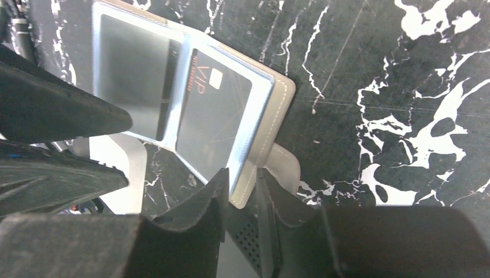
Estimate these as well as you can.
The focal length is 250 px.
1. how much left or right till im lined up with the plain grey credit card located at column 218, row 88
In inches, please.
My estimate is 0.6 in left.
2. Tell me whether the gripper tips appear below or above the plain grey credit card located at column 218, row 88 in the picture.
In the picture, the gripper tips are below the plain grey credit card located at column 218, row 88.
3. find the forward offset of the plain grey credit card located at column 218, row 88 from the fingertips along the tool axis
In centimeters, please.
It's 4.6 cm.
